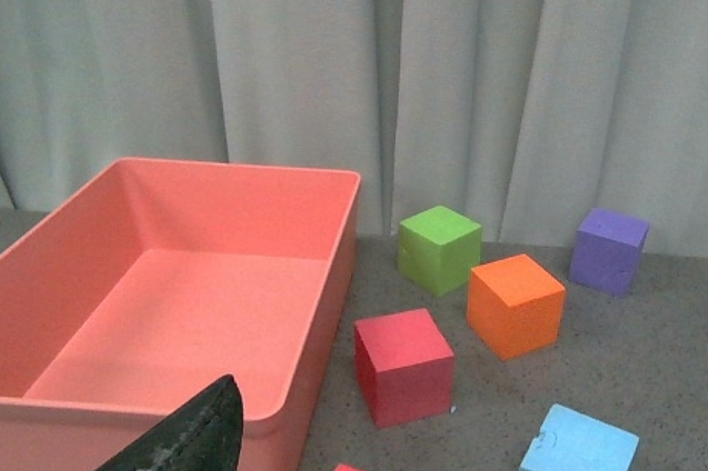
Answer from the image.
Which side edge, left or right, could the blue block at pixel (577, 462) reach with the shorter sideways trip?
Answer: Right
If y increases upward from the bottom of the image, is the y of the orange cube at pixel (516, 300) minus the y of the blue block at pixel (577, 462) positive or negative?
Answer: Positive
